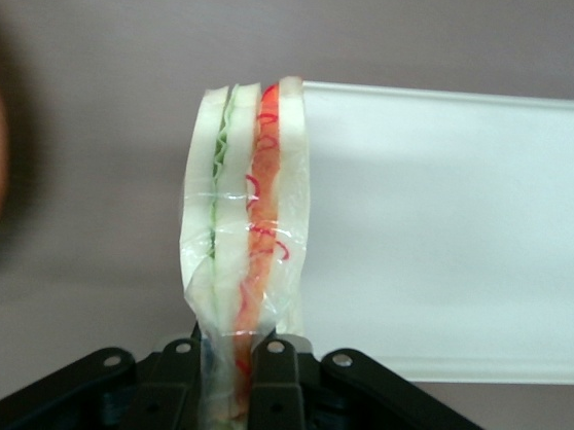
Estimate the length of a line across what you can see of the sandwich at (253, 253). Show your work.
Actual size: about 4.3 cm
Endpoints: (180, 253), (305, 253)
Size in pixels = 305 - 180 = 125 px
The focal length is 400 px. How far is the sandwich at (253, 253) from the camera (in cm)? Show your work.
Depth = focal length * actual size / size in pixels = 400 * 4.3 / 125 = 13.8 cm
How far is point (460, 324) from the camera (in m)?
0.373
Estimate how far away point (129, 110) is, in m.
0.311
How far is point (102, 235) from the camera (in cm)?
33.5
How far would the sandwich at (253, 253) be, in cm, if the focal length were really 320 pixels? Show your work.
Depth = focal length * actual size / size in pixels = 320 * 4.3 / 125 = 11.0 cm
